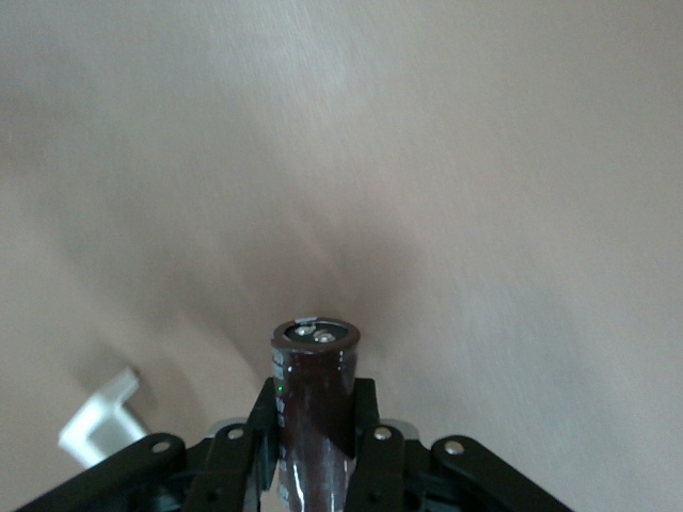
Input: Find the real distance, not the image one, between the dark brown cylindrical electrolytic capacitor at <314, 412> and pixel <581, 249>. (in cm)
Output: 11.9
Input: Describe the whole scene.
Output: Two black gripper fingers with silver screws reach in from the bottom of the view, with a shiny dark brown cylinder with metal terminals on top between them. A blurry white or silvery angular object is at the lower left. The rest of the view is a plain, out-of-focus beige-grey surface with soft shadows.
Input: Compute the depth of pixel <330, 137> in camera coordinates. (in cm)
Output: 15.7
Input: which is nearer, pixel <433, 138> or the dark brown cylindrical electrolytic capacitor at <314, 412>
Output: dark brown cylindrical electrolytic capacitor at <314, 412>
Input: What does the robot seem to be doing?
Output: It seems to be holding a dark brown cylindrical part, perhaps to pick it up or move it.
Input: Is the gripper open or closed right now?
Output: It is partly open, with its fingers closed around an object.
